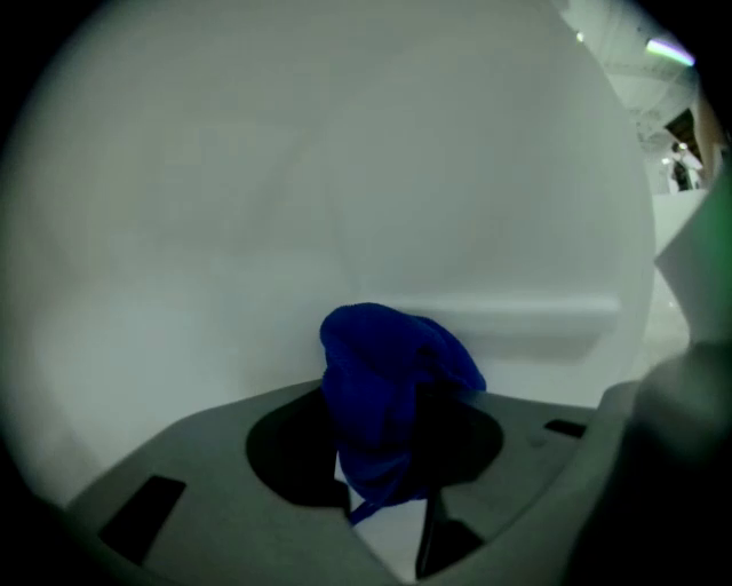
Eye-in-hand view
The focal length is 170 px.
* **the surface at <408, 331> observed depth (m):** 0.084
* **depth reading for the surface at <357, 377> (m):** 0.075
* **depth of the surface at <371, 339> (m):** 0.084
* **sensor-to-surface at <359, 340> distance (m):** 0.085
